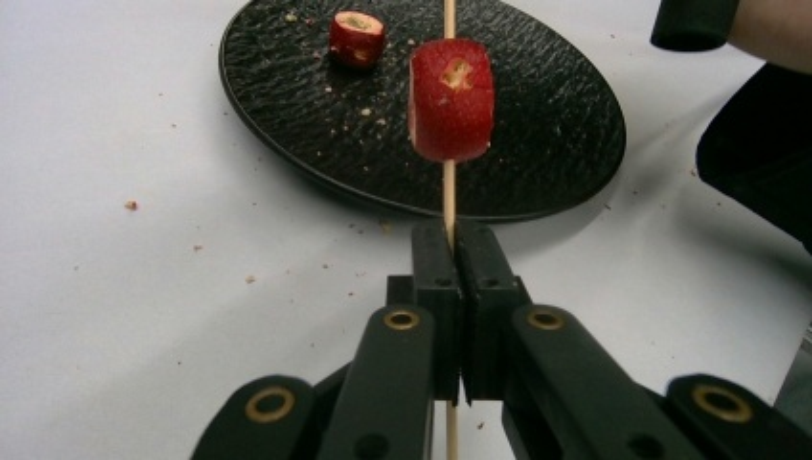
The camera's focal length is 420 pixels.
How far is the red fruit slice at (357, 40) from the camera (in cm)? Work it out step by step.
Real size ≈ 2.7 cm
Edges: (330, 40), (383, 40)
Apparent size = 383 - 330 = 53 px
Distance from the camera = focal length * real size / apparent size = 420 * 2.7 / 53 = 21.4 cm
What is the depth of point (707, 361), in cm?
16.4
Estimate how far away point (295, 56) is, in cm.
21.2
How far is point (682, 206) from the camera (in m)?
0.221
